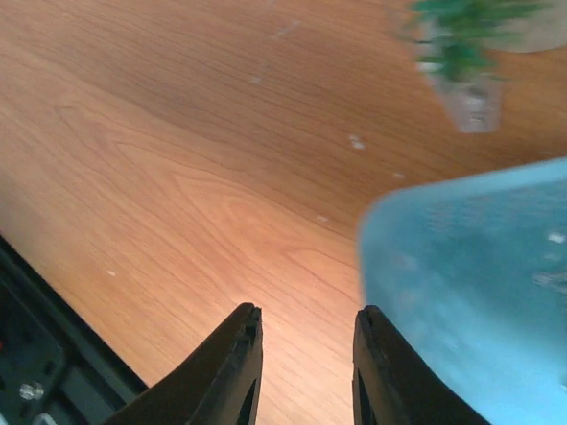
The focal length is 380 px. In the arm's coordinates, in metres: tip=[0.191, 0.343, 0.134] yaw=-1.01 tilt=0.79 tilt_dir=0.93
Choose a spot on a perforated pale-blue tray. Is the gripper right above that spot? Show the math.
Perforated pale-blue tray: at (489, 267)
Spot straight below the gripper: (379, 303)
Offset right in the image: about 0.053 m
Offset up in the image: about 0.017 m
Image right, in the arm's axes = (cos(yaw), sin(yaw)) = (cos(-1.01), sin(-1.01)) = (0.532, -0.847)
Image up, in the arm's axes = (-sin(yaw), cos(yaw)) = (0.847, 0.532)
Move = offset right * image right + offset up * image up = 0.053 * (0.532, -0.847) + 0.017 * (0.847, 0.532) = (0.043, -0.036) m
New position = tip + move = (0.191, 0.343) + (0.043, -0.036) = (0.234, 0.307) m
Length of the move = sqrt(0.043^2 + (-0.036)^2) = 0.056 m
Lined up (within 0.02 m)? 0.056 >= 0.02, so no
